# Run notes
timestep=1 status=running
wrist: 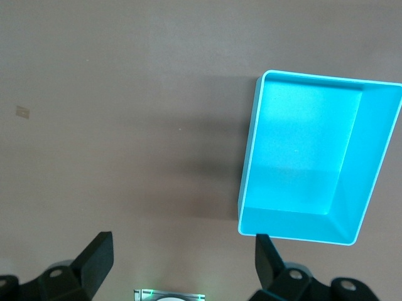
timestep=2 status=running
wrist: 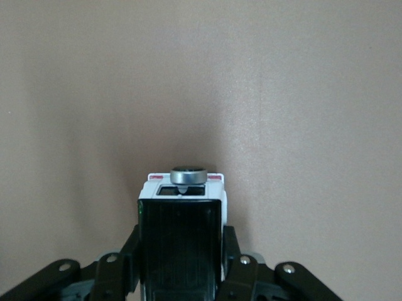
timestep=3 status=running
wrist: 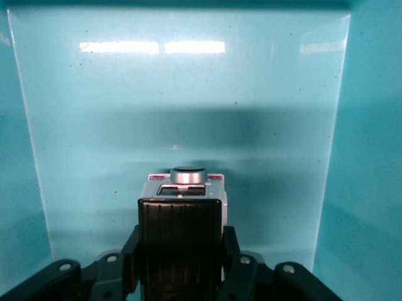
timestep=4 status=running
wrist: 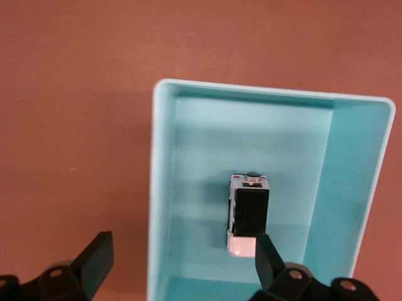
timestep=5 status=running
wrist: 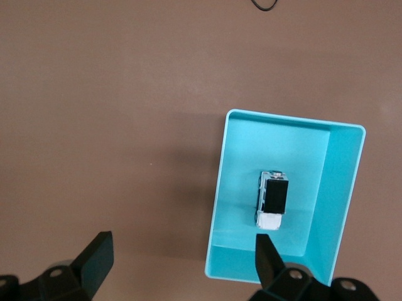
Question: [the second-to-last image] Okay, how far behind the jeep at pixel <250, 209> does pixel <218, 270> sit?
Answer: approximately 83 mm

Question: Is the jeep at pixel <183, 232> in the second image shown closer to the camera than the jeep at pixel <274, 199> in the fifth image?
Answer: yes

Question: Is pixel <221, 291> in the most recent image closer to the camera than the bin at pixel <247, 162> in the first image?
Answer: no

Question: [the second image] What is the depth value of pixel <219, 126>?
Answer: approximately 170 mm

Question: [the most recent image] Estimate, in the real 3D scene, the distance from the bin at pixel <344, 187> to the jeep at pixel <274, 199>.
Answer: approximately 126 mm

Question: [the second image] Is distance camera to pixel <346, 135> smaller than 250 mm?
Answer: yes

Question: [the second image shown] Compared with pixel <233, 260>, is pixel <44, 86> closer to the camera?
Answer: no

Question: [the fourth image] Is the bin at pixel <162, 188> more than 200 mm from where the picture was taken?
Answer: yes

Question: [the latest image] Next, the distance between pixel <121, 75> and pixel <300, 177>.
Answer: approximately 441 mm

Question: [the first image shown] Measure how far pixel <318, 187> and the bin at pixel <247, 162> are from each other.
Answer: approximately 211 mm

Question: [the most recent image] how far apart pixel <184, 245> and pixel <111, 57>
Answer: approximately 441 mm

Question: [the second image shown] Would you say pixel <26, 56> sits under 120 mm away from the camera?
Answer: no

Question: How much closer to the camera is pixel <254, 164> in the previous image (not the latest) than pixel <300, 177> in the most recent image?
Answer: 173 mm

